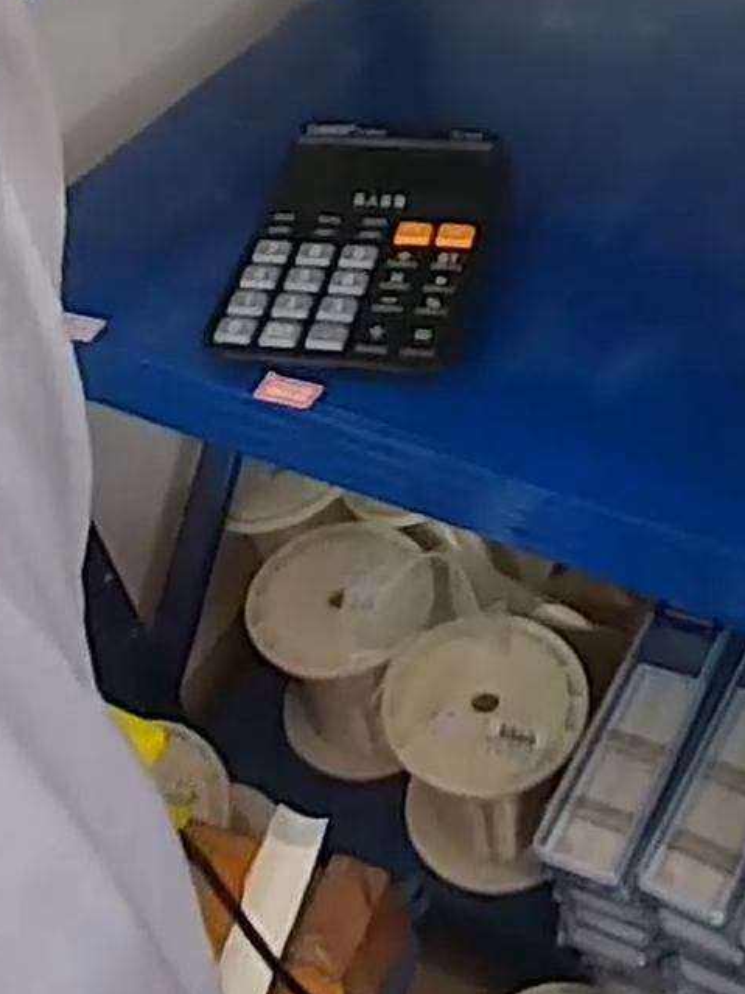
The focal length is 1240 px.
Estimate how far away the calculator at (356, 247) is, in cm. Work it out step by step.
Opposite edges: (208, 345), (497, 140)
Actual span: about 17.0 cm
Span in pixels = sqrt((497 - 208)^2 + (345 - 140)^2) = 354 px
Depth = focal length * actual span / span in pixels = 1240 * 17.0 / 354 = 59.5 cm
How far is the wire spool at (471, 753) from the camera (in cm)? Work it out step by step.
Opposite edges: (484, 611), (485, 896)
Actual span: about 20.0 cm
Span in pixels = sqrt((485 - 484)^2 + (896 - 611)^2) = 285 px
Depth = focal length * actual span / span in pixels = 1240 * 20.0 / 285 = 87.0 cm
